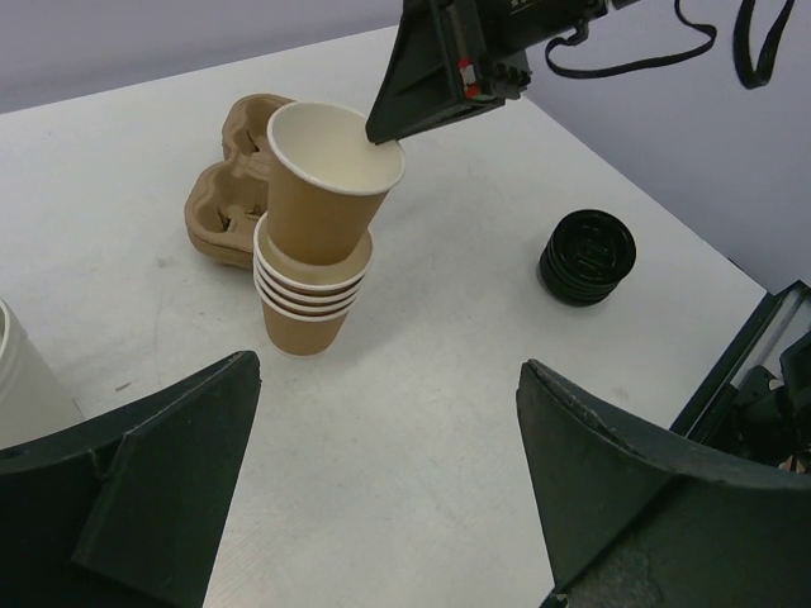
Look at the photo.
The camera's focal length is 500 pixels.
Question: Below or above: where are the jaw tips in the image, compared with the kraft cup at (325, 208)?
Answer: below

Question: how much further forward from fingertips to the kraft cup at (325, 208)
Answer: 0.15 m

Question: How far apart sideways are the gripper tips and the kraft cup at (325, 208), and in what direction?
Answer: left by 0.04 m

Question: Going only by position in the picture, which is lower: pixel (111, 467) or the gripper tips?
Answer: pixel (111, 467)

